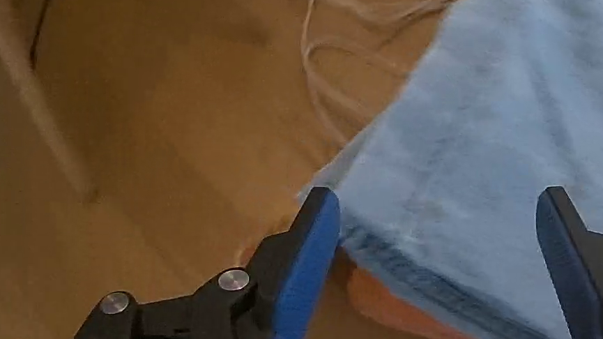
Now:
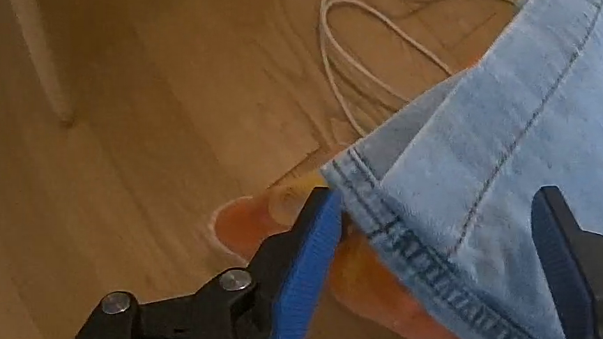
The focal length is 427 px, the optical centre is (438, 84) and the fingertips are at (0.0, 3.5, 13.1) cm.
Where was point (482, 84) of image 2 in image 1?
[404, 109]
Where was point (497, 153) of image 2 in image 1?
[424, 160]
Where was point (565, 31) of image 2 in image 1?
[477, 49]
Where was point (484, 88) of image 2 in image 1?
[406, 112]
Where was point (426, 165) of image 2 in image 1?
[366, 178]
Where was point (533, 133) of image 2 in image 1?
[458, 139]
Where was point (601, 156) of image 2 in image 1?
[523, 149]
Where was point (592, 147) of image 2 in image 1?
[513, 142]
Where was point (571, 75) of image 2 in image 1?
[487, 86]
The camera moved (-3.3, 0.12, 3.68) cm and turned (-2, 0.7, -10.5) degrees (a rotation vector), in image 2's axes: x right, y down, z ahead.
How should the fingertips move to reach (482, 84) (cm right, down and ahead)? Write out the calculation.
Same point in image 1: (404, 109)
Lens distortion: small
Corrected for the turn = (404, 109) rotated by (2, -0.7, 10.5) degrees = (396, 87)
Disparity in x = 396 − 482 = -86 px
Pixels from centre = 396 − 438 = -42 px
Depth = (focal length × move right − pixels from centre × move ahead) ÷ disparity = (427 × (-3.3) − (-42) × 3.68) ÷ (-86) = (-1409.1 − (-154.56)) ÷ (-86) = -1254.54 ÷ (-86) = 14.6 cm
Right of the camera = (x − centre x) × depth ÷ focal length = (482 − 438) × 14.6 ÷ 427 = 1.5 cm
Down from the camera = (y − centre y) × depth ÷ focal length = (84 − 84) × 14.6 ÷ 427 = 0.0 cm
Offset = (right, down, depth) − fingertips = (1.5, 0.0, 14.6) − (0.0, 3.5, 13.1) = (1.5, -3.5, 1.5) cm
Would the fingertips close on that exact spot? no
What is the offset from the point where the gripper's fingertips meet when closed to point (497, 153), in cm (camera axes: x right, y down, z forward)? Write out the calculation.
Same point in image 1: (424, 160)
Lens distortion: small
Corrected for the turn = (424, 160) rotated by (2, -0.7, 10.5) degrees = (407, 141)
Disparity in x = 407 − 497 = -90 px
Pixels from centre = 407 − 438 = -31 px
Depth = (focal length × move right − pixels from centre × move ahead) ÷ disparity = (427 × (-3.3) − (-31) × 3.68) ÷ (-90) = (-1409.1 − (-114.08)) ÷ (-90) = -1295.02 ÷ (-90) = 14.4 cm
Right of the camera = (x − centre x) × depth ÷ focal length = (497 − 438) × 14.4 ÷ 427 = 2.0 cm
Down from the camera = (y − centre y) × depth ÷ focal length = (153 − 84) × 14.4 ÷ 427 = 2.3 cm
Offset = (right, down, depth) − fingertips = (2.0, 2.3, 14.4) − (0.0, 3.5, 13.1) = (2.0, -1.2, 1.3) cm
Would the fingertips close on that exact spot? no
